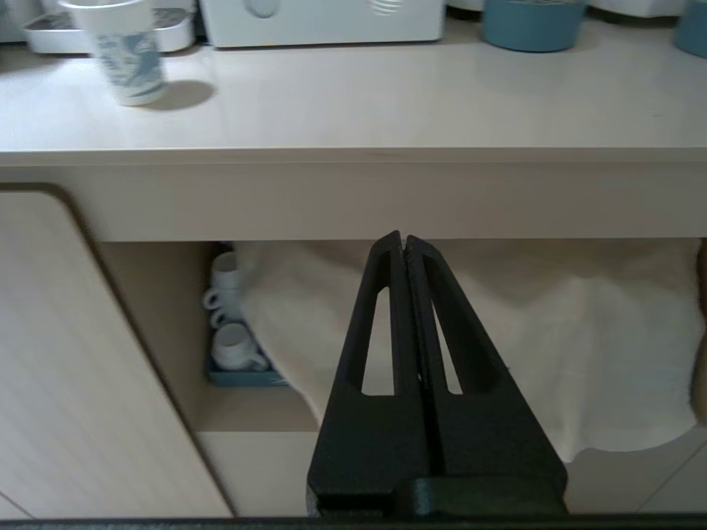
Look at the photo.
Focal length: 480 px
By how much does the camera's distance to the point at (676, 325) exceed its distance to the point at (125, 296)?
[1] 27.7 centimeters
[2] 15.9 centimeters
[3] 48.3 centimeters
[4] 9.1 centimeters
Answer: [2] 15.9 centimeters
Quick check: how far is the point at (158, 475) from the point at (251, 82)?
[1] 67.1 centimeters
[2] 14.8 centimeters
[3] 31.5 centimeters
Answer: [1] 67.1 centimeters
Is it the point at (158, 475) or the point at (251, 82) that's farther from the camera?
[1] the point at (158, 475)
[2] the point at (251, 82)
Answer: [1] the point at (158, 475)
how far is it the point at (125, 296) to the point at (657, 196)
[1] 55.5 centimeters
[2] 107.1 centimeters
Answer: [1] 55.5 centimeters
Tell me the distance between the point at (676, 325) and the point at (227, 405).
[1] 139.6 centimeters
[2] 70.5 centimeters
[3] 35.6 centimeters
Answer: [2] 70.5 centimeters
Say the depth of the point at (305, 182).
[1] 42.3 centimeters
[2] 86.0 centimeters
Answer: [1] 42.3 centimeters
